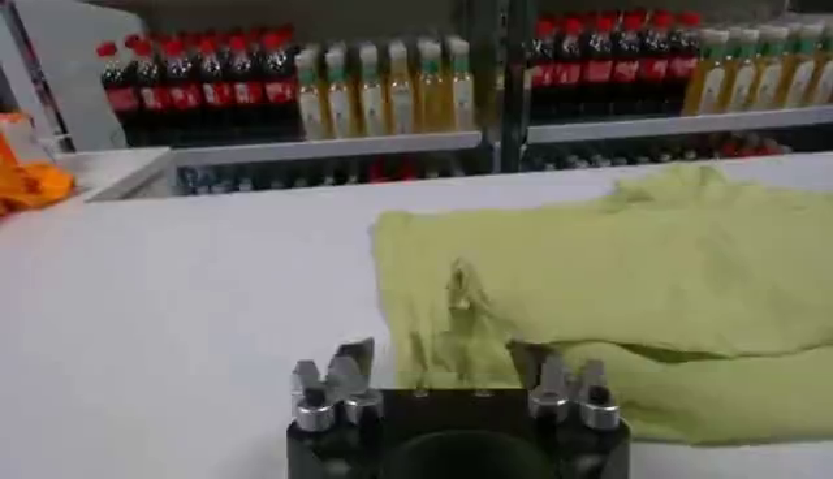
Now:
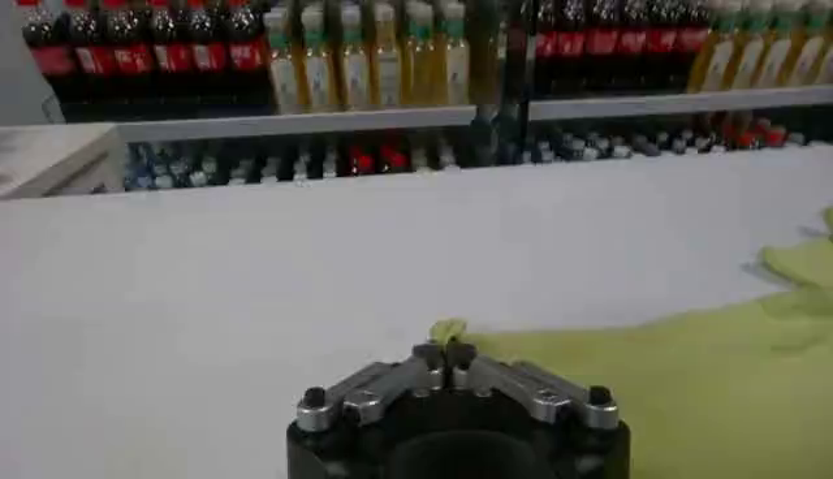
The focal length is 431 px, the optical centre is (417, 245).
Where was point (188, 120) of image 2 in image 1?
[228, 146]
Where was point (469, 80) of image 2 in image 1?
[474, 108]
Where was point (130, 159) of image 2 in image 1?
[178, 182]
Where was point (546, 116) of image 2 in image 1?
[544, 139]
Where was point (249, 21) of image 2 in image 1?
[282, 62]
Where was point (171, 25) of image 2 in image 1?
[217, 67]
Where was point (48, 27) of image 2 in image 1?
[120, 73]
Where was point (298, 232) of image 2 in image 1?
[308, 224]
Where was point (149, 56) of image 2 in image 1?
[198, 93]
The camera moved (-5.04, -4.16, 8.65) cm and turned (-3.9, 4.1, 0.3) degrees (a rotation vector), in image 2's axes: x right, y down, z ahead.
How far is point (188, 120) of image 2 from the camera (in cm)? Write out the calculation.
In image 1: (228, 146)
Lens distortion: small
Corrected for the turn = (228, 146) rotated by (3.9, -4.1, -0.3) degrees = (185, 112)
Parallax in y = 112 - 120 = -8 px, too small to triangulate
Depth: about 87.8 cm
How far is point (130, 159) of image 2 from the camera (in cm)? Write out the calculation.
In image 1: (178, 182)
Lens distortion: small
Corrected for the turn = (178, 182) rotated by (3.9, -4.1, -0.3) degrees = (132, 150)
Parallax in y = 150 - 159 = -9 px, too small to triangulate
Depth: about 106.1 cm
